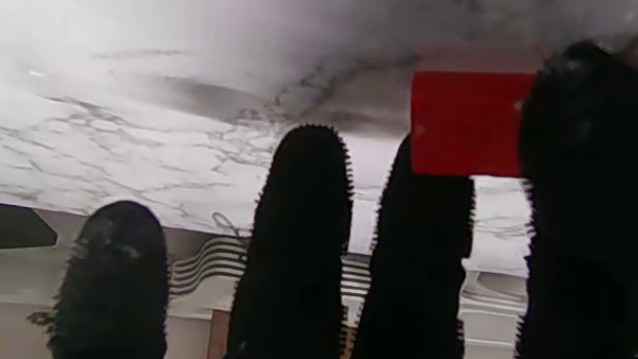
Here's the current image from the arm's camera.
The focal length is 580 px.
Prompt: Okay, pixel [211, 13] versus pixel [140, 110]: which one's closer to the camera?
Response: The closer one is pixel [211, 13].

Prompt: Depth reading at the red domino near [465, 122] (inches)?
Response: Roughly 3.7 in from the viewpoint.

Prompt: how far the red domino near [465, 122] from pixel [314, 61]
Report lengths in inches.
Response: It's about 1.1 in.

Prompt: Along the viewing direction, how far away is pixel [477, 102] (inches)?
Response: Its depth is about 3.6 in.

